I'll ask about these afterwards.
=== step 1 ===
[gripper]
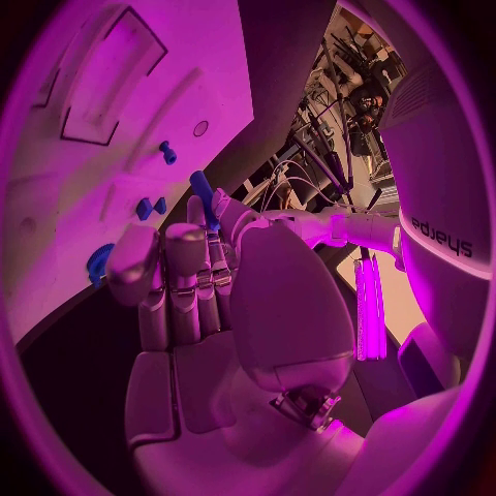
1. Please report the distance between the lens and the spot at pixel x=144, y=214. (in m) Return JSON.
{"answer_m": 0.160}
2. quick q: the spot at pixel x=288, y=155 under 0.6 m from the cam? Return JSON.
{"answer": false}
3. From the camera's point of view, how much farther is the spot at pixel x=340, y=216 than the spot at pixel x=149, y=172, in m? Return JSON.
{"answer_m": 0.296}
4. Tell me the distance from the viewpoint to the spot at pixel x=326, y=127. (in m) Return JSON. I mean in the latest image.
{"answer_m": 0.992}
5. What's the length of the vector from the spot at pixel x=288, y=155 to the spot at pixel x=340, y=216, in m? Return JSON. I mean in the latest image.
{"answer_m": 0.943}
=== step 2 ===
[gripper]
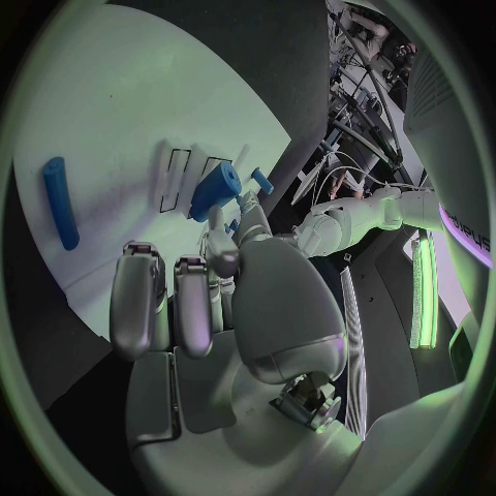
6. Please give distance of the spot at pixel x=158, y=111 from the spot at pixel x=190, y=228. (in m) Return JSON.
{"answer_m": 0.150}
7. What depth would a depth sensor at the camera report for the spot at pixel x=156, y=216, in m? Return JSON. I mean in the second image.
{"answer_m": 0.128}
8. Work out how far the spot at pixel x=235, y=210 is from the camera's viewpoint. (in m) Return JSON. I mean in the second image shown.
{"answer_m": 0.285}
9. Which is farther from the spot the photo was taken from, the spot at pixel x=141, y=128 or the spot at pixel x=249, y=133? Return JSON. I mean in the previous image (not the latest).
{"answer": "spot at pixel x=249, y=133"}
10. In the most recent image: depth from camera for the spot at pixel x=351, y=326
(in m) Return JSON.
{"answer_m": 1.649}
